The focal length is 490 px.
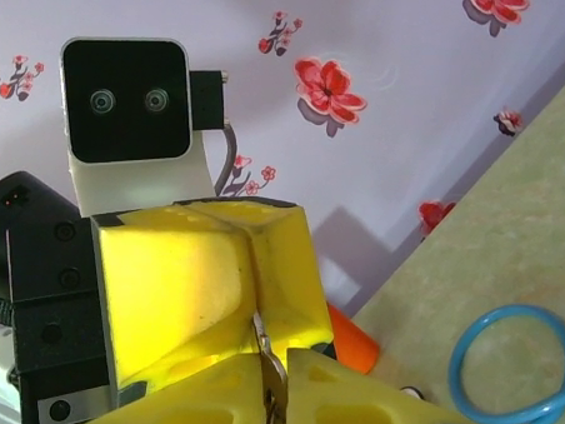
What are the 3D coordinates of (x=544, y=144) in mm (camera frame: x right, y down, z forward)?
(312, -81, 585)

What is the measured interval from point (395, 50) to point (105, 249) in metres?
0.667

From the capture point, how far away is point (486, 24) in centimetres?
69.8

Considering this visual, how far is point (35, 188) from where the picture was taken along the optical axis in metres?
0.227

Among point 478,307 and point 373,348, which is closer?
point 478,307

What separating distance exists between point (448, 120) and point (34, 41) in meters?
0.590

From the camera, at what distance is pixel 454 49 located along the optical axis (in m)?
0.699

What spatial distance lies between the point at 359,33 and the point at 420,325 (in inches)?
15.93

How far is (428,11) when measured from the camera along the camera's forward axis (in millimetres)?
686

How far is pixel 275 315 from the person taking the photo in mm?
93

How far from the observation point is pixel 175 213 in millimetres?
126

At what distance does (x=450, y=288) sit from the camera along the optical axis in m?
0.539

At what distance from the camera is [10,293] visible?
0.143 meters

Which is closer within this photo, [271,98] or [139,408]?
[139,408]

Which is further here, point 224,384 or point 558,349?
point 558,349

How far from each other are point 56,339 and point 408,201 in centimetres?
63.9

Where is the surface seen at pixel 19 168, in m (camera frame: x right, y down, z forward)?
(-0.364, -0.060, 0.654)
